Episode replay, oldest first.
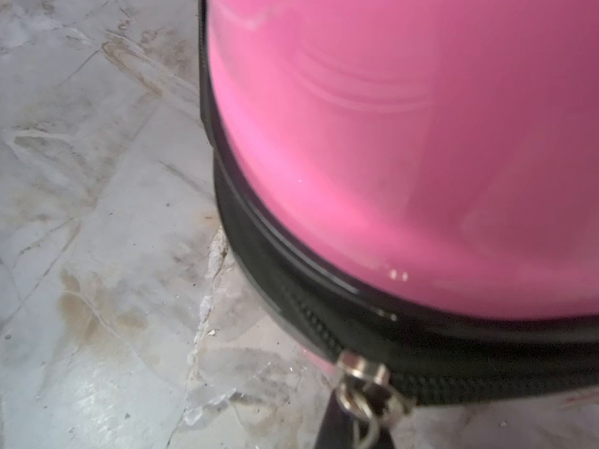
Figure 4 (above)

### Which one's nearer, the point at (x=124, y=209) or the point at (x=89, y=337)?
point at (x=89, y=337)

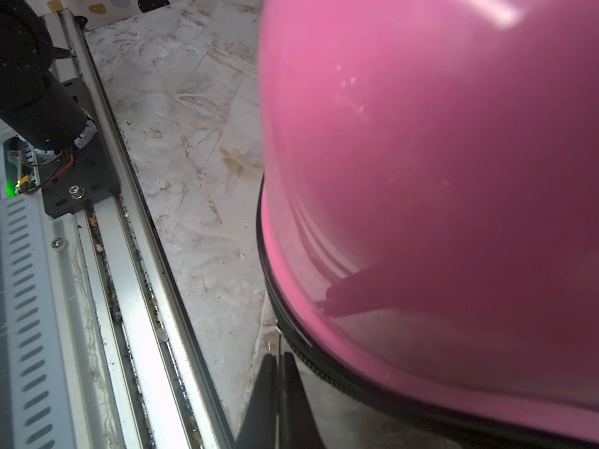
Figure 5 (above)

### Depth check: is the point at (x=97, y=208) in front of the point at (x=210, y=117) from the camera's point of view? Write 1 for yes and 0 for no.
1

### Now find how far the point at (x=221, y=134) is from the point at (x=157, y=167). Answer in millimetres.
81

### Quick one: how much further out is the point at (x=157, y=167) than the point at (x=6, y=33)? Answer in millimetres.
96

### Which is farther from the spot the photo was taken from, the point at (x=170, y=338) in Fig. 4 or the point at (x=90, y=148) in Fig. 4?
point at (x=90, y=148) in Fig. 4

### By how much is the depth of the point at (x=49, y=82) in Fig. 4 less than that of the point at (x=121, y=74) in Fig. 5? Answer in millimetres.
46

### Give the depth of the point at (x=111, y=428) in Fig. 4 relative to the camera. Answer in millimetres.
188

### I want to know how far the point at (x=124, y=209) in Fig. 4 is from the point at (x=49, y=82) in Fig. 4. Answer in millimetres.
130

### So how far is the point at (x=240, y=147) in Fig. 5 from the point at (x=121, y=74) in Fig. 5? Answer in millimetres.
227

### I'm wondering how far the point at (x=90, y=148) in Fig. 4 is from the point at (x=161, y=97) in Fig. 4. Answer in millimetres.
59

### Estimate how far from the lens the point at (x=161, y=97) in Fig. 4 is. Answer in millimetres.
283

